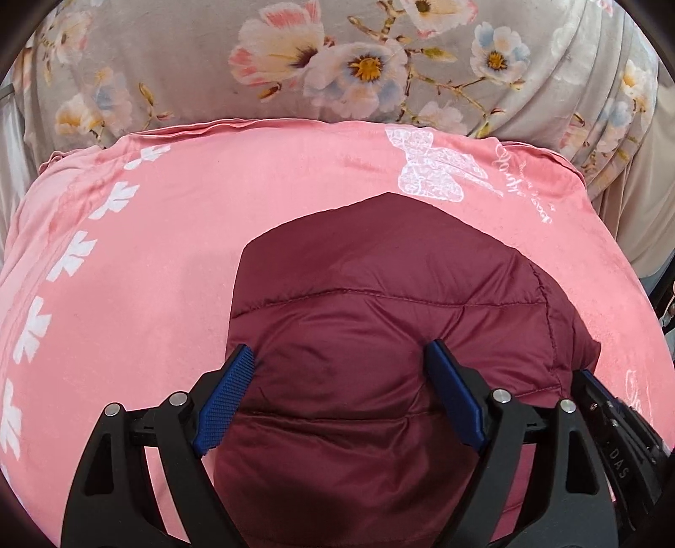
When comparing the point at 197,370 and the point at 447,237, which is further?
the point at 197,370

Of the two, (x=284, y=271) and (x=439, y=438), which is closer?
(x=439, y=438)

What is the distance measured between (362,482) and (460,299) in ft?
0.324

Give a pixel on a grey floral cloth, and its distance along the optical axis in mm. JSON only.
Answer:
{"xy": [338, 63], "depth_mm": 373}

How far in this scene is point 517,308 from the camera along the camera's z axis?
12.1cm

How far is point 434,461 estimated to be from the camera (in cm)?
8.0

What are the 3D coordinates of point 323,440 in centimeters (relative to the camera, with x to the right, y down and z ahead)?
(-0.6, 6.8, 9.0)

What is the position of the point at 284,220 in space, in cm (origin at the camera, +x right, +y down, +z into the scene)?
(-6.5, -6.6, 31.0)

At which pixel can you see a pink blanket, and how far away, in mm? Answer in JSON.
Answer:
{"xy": [168, 236], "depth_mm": 289}

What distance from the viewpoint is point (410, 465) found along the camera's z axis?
0.269 ft

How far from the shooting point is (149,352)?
0.185m

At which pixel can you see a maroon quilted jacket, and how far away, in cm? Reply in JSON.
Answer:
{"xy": [380, 295], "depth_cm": 11.8}

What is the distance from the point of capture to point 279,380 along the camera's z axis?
4.07 inches

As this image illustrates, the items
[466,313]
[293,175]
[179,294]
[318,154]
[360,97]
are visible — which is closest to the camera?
[466,313]

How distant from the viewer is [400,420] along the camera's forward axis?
0.094 metres

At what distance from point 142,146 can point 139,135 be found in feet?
0.120

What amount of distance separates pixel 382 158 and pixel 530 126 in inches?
17.27

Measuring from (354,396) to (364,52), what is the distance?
21.06 inches

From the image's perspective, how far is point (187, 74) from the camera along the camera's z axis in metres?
0.333

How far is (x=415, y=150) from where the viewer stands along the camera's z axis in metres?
0.454
